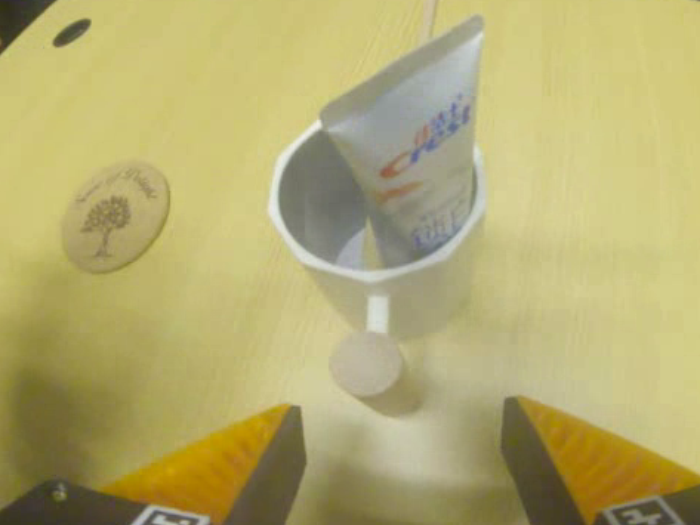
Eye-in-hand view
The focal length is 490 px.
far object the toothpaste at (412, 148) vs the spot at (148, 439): spot at (148, 439)
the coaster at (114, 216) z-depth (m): 0.315
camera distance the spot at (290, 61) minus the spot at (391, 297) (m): 0.193
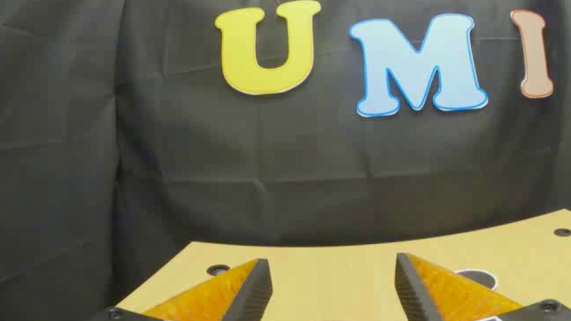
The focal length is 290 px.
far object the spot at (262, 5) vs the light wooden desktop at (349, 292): spot at (262, 5)
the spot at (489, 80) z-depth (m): 0.731
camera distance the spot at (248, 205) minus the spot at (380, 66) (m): 0.128
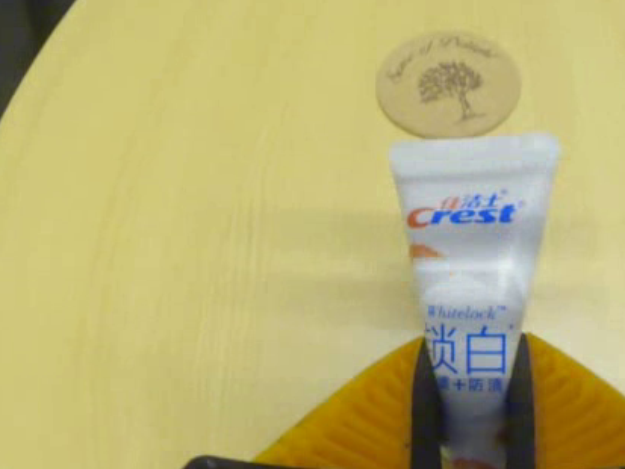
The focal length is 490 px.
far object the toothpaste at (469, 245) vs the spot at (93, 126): spot at (93, 126)
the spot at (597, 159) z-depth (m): 0.263
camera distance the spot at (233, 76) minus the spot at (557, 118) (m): 0.097
